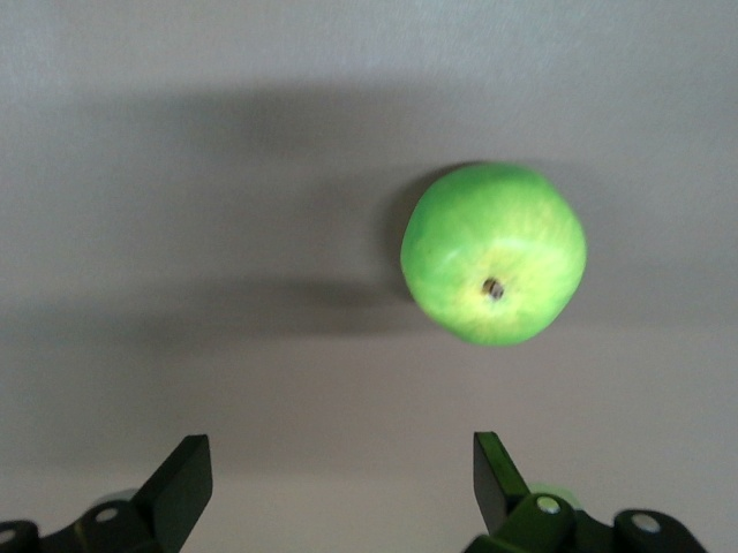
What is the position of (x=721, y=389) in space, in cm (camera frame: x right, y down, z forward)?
(21.7, 6.9, 27.5)

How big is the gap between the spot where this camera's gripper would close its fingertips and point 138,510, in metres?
0.07

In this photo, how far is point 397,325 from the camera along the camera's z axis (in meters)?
0.26

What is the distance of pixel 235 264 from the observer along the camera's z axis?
25.0 cm

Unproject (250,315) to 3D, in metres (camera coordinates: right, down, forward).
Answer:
(-0.072, 0.022, 0.264)

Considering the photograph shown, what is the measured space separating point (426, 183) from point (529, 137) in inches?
2.13

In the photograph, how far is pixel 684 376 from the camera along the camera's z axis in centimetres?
27.1

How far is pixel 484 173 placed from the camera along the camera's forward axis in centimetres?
18.8

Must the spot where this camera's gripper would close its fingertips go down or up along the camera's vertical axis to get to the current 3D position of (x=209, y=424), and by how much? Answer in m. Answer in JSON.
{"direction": "down", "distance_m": 0.040}

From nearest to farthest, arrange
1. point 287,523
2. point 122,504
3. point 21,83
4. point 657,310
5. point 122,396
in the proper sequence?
point 122,504
point 21,83
point 657,310
point 122,396
point 287,523

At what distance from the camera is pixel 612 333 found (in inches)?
10.24

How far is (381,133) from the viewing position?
21.7cm

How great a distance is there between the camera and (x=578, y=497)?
12.62 inches

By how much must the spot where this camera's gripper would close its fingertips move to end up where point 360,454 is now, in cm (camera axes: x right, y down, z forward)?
(0.3, 6.3, 14.6)

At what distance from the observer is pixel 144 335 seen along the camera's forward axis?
0.898 feet

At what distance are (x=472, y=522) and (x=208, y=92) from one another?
338mm

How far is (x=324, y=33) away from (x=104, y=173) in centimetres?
13.4

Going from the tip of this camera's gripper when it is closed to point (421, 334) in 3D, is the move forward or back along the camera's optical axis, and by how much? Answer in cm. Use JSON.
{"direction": "forward", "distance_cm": 10.2}

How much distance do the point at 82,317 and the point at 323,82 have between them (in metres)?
0.20

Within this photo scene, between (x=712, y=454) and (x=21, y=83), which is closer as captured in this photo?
(x=21, y=83)

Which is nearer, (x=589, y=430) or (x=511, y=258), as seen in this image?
(x=511, y=258)

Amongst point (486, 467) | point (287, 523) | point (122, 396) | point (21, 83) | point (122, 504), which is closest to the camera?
point (122, 504)

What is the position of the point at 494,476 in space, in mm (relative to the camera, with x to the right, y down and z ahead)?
(34, 54, 122)

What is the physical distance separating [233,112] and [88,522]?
0.18m

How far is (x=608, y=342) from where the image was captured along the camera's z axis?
26.3 centimetres

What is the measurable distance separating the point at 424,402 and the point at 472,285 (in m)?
0.14

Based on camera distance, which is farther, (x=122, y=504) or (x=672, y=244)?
(x=672, y=244)
